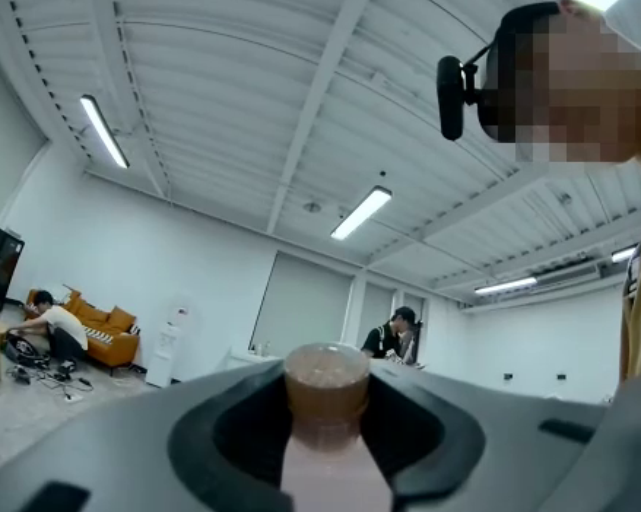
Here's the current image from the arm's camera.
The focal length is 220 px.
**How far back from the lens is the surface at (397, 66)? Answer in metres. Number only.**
1.115

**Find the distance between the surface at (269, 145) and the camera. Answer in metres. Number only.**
2.039

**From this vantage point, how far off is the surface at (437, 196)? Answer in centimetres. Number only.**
217.2

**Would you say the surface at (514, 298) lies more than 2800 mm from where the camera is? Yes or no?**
yes

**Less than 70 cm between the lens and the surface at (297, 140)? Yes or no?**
no

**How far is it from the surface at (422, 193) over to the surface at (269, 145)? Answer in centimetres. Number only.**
166.5

